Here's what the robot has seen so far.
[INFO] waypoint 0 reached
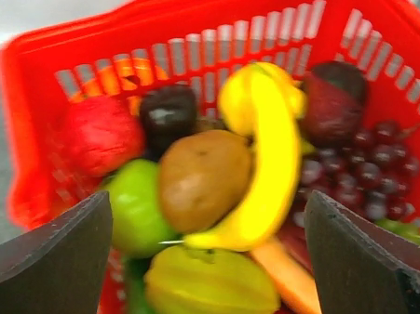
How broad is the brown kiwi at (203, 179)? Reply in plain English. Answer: Somewhere near 6.8 cm.
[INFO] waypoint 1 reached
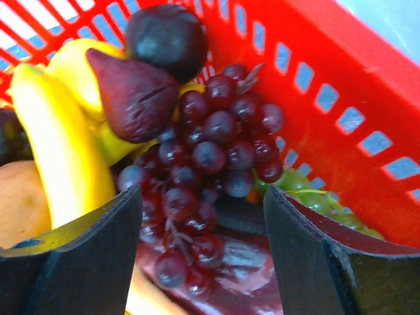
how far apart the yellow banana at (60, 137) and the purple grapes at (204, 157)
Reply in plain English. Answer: Looks like 8.7 cm.
